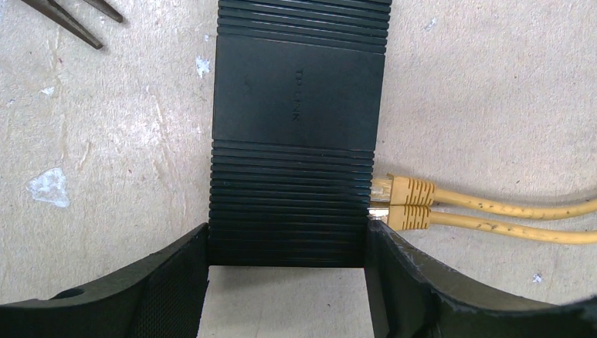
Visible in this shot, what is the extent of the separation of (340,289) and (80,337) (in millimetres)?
133

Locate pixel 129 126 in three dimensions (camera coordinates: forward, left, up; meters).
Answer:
(0.147, 0.073, 0.019)

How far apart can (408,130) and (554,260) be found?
4.70 inches

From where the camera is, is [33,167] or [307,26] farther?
[33,167]

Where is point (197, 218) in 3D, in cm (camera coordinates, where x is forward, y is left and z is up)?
(15.6, 4.7, -2.3)

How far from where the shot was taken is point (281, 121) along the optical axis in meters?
0.127

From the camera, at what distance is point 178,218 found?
0.155 metres

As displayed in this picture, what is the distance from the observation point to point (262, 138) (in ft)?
0.417

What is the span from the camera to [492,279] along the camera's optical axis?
17.9 centimetres

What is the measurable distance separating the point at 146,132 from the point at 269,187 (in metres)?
0.062

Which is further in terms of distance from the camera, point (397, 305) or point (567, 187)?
point (567, 187)

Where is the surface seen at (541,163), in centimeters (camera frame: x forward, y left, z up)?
(17.2, -13.0, 0.3)

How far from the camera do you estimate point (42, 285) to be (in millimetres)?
152

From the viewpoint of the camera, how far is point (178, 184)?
153 mm

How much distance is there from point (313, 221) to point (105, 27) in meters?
0.118

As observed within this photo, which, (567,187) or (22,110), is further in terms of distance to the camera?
(567,187)

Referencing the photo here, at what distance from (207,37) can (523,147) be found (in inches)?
6.54

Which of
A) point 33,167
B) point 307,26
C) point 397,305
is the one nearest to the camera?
point 397,305

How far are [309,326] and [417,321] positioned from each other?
103 millimetres

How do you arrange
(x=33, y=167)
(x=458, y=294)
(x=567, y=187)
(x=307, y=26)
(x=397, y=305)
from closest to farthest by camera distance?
(x=458, y=294) → (x=397, y=305) → (x=307, y=26) → (x=33, y=167) → (x=567, y=187)

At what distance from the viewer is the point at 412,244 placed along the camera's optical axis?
170 mm

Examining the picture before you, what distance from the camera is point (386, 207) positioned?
14.8 centimetres

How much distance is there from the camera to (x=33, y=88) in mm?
140
